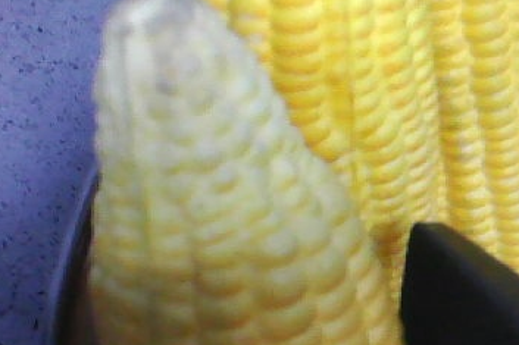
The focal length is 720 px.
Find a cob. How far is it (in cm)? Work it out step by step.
Position in the image: (247, 322)
Opposite edges: (88, 279), (357, 218)
Span in the image = √((357 − 88)² + (279 − 218)²) = 276 px
Real span ≈ 3.8 cm
Depth = focal length × real span ÷ span in the image = 720 × 3.8 ÷ 276 = 9.9 cm
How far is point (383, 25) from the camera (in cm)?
12.0
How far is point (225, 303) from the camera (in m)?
0.09
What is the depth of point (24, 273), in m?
0.27
